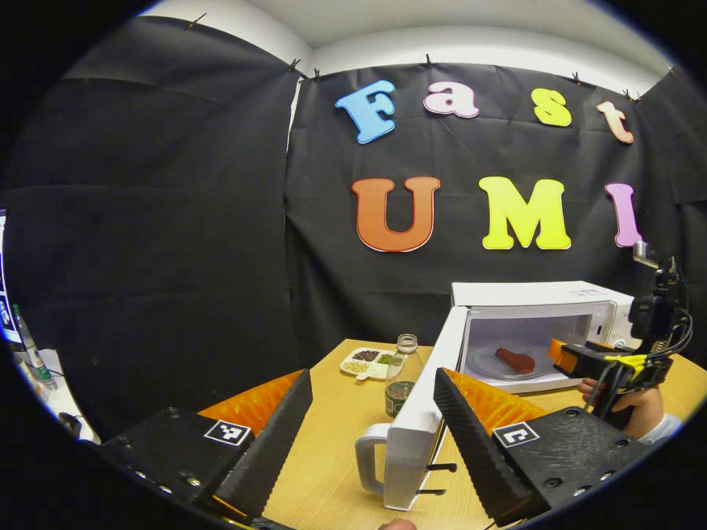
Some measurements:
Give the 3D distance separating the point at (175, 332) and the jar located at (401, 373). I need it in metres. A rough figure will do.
Roughly 0.63 metres.
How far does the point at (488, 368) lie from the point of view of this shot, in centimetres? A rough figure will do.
Roughly 49 centimetres.
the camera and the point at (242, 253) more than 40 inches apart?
Nope.
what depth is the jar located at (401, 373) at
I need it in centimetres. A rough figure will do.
Roughly 32 centimetres.
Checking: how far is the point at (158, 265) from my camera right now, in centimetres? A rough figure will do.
Roughly 55 centimetres.
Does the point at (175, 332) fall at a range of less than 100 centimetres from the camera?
Yep.
